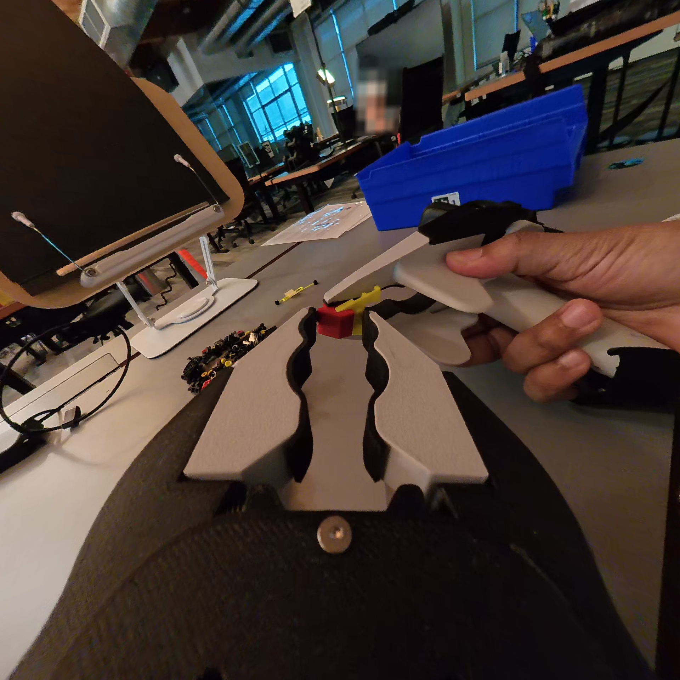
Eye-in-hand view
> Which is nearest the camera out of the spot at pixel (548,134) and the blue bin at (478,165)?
the spot at pixel (548,134)
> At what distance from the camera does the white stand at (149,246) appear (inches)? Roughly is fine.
15 inches
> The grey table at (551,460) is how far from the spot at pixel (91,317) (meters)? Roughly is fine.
2.48 meters
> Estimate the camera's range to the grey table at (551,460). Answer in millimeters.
154 millimeters
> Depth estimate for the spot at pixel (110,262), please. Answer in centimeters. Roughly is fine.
35 centimeters
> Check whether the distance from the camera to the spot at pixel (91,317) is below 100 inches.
yes
